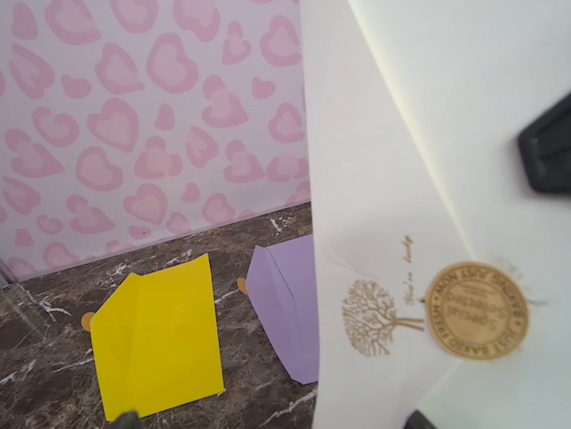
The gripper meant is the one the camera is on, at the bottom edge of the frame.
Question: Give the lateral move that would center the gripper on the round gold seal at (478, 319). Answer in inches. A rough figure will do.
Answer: 2 inches to the right

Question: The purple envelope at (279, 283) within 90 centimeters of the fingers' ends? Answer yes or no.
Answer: yes

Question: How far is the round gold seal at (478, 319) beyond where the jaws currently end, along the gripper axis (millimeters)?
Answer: 8 millimeters

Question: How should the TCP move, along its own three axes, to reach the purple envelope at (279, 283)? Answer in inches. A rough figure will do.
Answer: 1 inch to the right, then 7 inches down, then 13 inches forward

